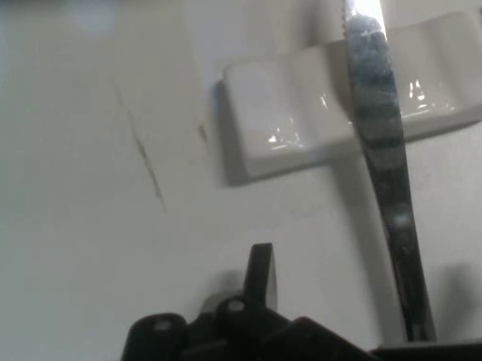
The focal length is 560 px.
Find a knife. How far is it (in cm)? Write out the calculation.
Location: (377, 111)
Endpoints: (361, 142), (403, 136)
Size in pixels = √((403 − 361)² + (142 − 136)²) = 42 px
Real size ≈ 1.5 cm
Distance from the camera = focal length × real size ÷ size in pixels = 560 × 1.5 ÷ 42 = 20.0 cm
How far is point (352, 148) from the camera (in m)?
0.217
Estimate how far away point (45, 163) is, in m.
0.218
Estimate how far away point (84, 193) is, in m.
0.216
